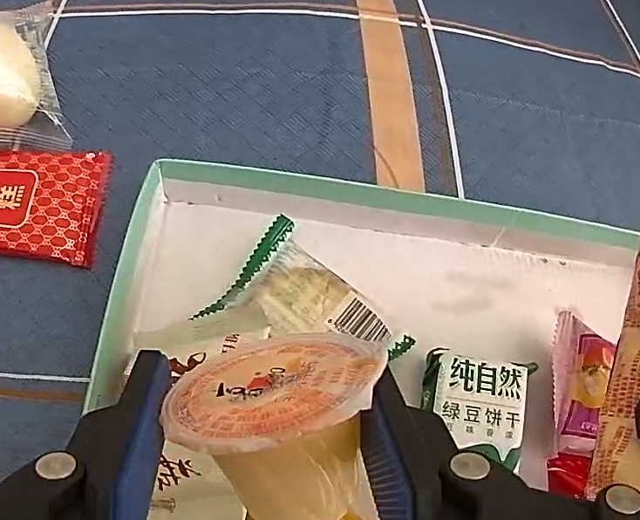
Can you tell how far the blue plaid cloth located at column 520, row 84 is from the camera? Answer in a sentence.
Measured from the camera, the blue plaid cloth located at column 520, row 84 is 31.3 centimeters away.
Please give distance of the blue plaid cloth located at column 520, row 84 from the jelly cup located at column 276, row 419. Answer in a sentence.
The direct distance between the blue plaid cloth located at column 520, row 84 and the jelly cup located at column 276, row 419 works out to 29.0 centimeters.
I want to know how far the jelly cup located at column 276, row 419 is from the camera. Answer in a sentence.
From where the picture was taken, the jelly cup located at column 276, row 419 is about 9.9 centimeters away.
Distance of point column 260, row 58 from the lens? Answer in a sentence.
Point column 260, row 58 has a depth from the camera of 28.7 centimeters.
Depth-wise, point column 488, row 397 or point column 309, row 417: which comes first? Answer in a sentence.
Checking point column 488, row 397 against point column 309, row 417, the one with less depth is point column 309, row 417.
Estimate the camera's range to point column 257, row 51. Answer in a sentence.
As far as I can tell, point column 257, row 51 is 28.9 centimeters from the camera.
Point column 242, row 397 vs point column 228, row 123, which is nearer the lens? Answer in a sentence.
Point column 242, row 397 and point column 228, row 123 differ in depth, and the closer of them is point column 242, row 397.
